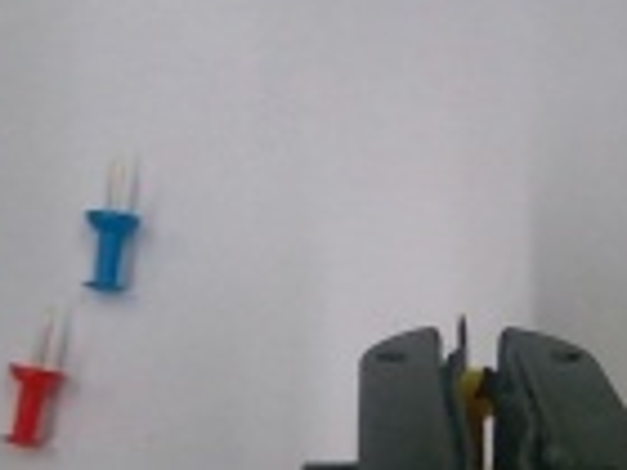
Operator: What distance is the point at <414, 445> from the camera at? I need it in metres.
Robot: 0.080 metres
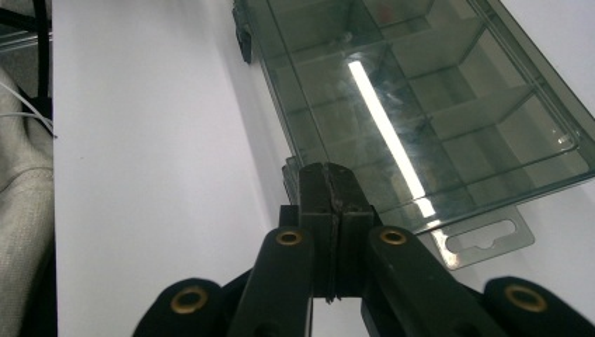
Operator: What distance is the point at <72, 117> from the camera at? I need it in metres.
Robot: 0.203 metres
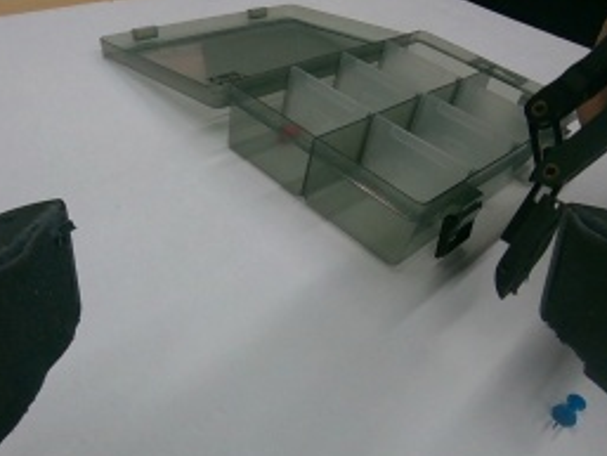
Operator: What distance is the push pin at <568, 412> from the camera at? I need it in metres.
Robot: 0.206 metres
